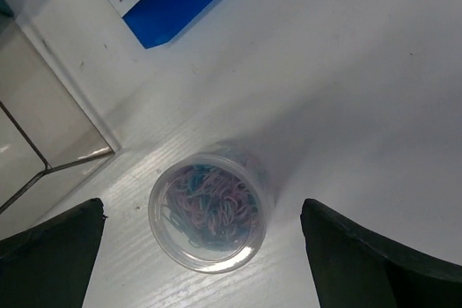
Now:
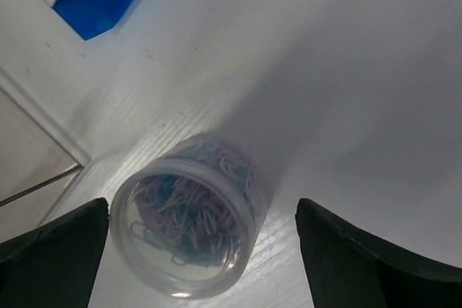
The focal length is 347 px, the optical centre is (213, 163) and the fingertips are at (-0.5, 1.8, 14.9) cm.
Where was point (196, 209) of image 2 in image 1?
[218, 201]
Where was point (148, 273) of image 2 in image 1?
[169, 249]
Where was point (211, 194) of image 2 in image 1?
[235, 189]
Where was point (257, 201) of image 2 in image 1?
[267, 203]
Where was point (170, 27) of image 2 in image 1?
[215, 50]
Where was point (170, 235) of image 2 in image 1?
[195, 219]
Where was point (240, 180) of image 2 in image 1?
[261, 181]
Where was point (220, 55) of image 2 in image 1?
[254, 80]
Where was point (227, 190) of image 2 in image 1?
[254, 185]
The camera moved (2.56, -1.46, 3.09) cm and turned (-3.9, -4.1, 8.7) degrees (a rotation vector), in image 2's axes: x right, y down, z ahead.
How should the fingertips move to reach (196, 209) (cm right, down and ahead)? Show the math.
Match in image 1: (218, 201)
Lens distortion: small
Without the rotation = (218, 201) rotated by (3.9, 4.1, -8.7) degrees = (247, 174)
Parallax in x = 247 − 196 = 51 px
Pixels from centre = 247 − 213 = 34 px
Depth = (focal length × move right − pixels from centre × move ahead) ÷ parallax = (347 × 2.56 − 34 × 3.09) ÷ 51 = (888.32 − 105.06) ÷ 51 = 783.26 ÷ 51 = 15.4 cm
Right of the camera = (x − centre x) × depth ÷ focal length = (196 − 213) × 15.4 ÷ 347 = -0.8 cm
Down from the camera = (y − centre y) × depth ÷ focal length = (209 − 163) × 15.4 ÷ 347 = 2.0 cm
Offset = (right, down, depth) − fingertips = (-0.8, 2.0, 15.4) − (-0.5, 1.8, 14.9) = (-0.3, 0.2, 0.5) cm
If I closed now, would that point be between the fingertips? yes
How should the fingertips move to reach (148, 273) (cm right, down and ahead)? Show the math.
Match in image 1: (169, 249)
Lens distortion: small
Without the rotation = (169, 249) rotated by (3.9, 4.1, -8.7) degrees = (206, 228)
Parallax in x = 206 − 148 = 58 px
Pixels from centre = 206 − 213 = -7 px
Depth = (focal length × move right − pixels from centre × move ahead) ÷ parallax = (347 × 2.56 − (-7) × 3.09) ÷ 58 = (888.32 − (-21.63)) ÷ 58 = 909.95 ÷ 58 = 15.7 cm
Right of the camera = (x − centre x) × depth ÷ focal length = (148 − 213) × 15.7 ÷ 347 = -2.9 cm
Down from the camera = (y − centre y) × depth ÷ focal length = (273 − 163) × 15.7 ÷ 347 = 5.0 cm
Offset = (right, down, depth) − fingertips = (-2.9, 5.0, 15.7) − (-0.5, 1.8, 14.9) = (-2.4, 3.2, 0.8) cm
If I closed now, would that point be between the fingertips? no
